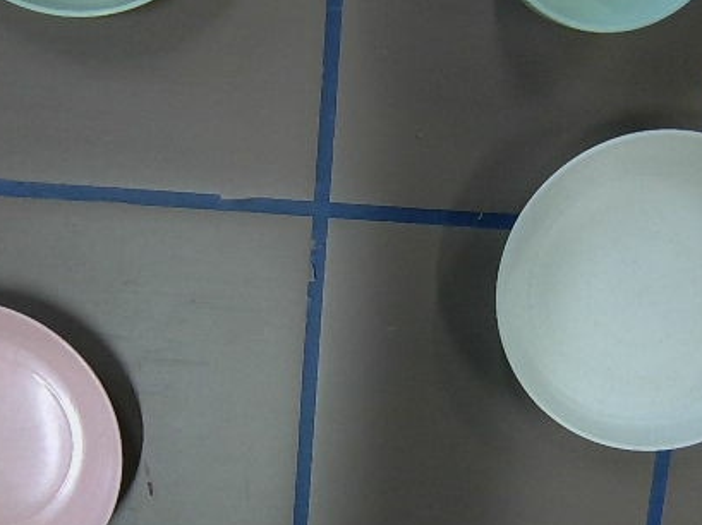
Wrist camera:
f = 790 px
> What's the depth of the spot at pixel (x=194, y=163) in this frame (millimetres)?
507
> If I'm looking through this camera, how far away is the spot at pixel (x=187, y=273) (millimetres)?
515
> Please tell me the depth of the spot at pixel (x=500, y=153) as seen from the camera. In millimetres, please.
510
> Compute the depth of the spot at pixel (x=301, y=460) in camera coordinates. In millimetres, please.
530
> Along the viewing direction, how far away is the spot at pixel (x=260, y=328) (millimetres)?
520
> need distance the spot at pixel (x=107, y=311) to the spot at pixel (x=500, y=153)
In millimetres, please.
273
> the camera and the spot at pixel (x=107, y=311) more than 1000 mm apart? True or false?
false
